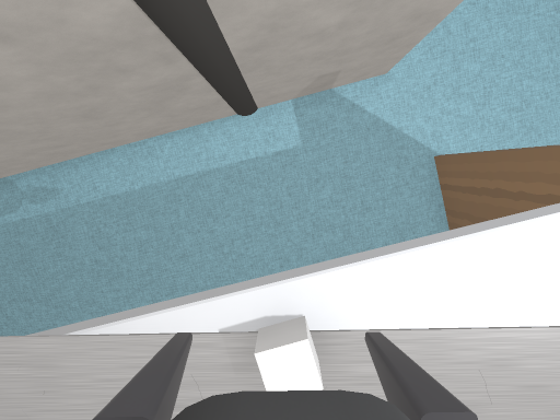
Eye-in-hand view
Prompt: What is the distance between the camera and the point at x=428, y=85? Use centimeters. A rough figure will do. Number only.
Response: 98

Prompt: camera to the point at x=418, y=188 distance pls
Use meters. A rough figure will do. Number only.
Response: 1.01

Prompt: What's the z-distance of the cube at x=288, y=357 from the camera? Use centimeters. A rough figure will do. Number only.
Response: 24

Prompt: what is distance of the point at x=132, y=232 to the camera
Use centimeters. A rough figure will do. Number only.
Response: 104

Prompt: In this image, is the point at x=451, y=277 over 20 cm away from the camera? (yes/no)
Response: Yes.

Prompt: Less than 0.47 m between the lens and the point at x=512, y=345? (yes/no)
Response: Yes.

